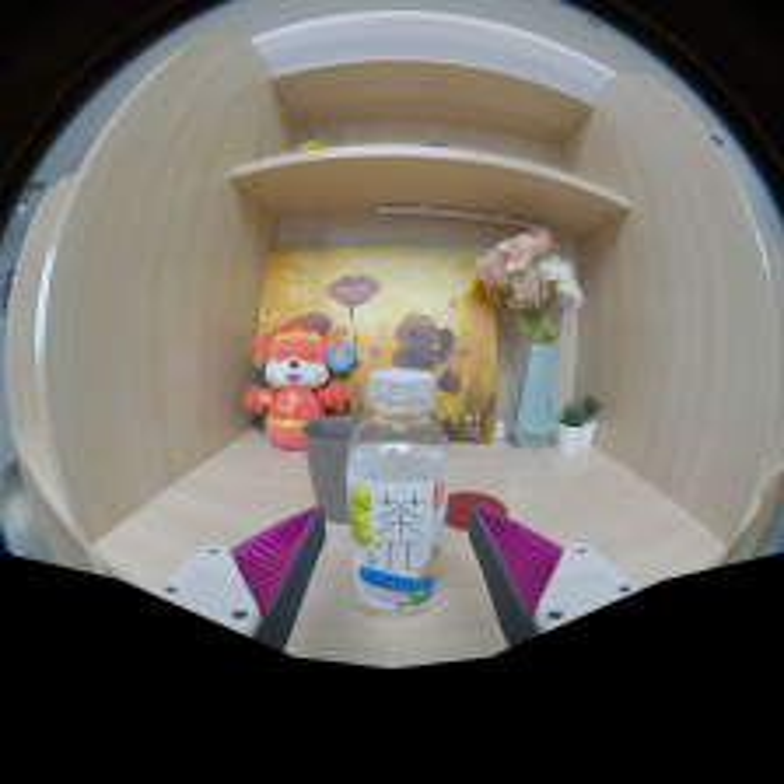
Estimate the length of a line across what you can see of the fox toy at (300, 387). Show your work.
Actual span ≈ 13.5 cm
Opposite edges: (270, 382), (345, 396)
Span in the image = √((345 - 270)² + (396 - 382)²) = 76 px
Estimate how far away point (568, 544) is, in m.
0.259
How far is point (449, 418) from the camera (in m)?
0.586
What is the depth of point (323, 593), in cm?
20.7
